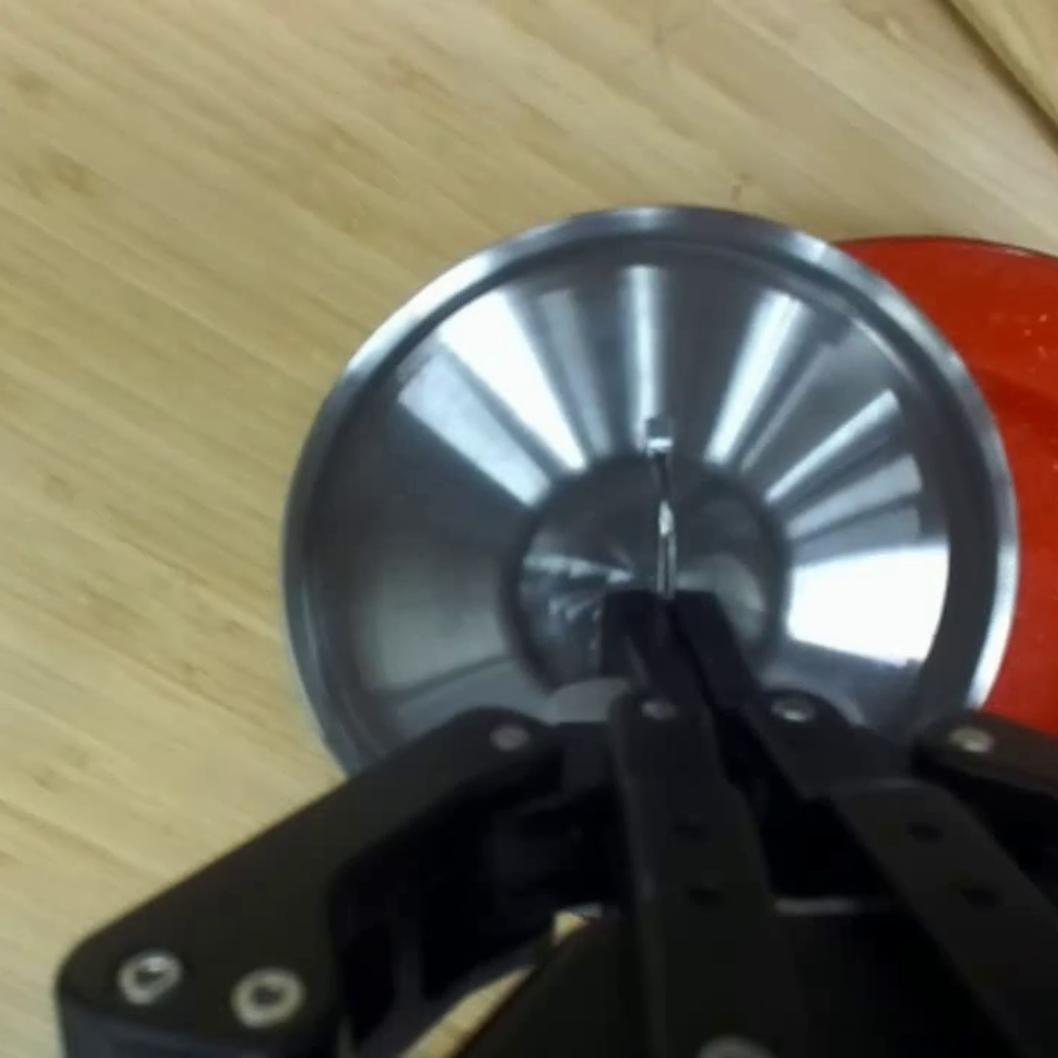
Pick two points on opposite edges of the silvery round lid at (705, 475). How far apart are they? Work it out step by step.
Real size ~ 11.9 cm
Edges: (289, 501), (1002, 457)
Size in the image = sqrt((1002 - 289)**2 + (501 - 457)**2) = 714 px
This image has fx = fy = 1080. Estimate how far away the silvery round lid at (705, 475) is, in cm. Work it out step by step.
Depth = focal length * real size / size in the image = 1080 * 11.9 / 714 = 18.0 cm
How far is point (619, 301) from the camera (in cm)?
17.5
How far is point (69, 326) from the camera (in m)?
0.332
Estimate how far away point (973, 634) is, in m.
0.183
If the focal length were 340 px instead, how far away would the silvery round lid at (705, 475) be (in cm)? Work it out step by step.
Depth = focal length * real size / size in the image = 340 * 11.9 / 714 = 5.7 cm
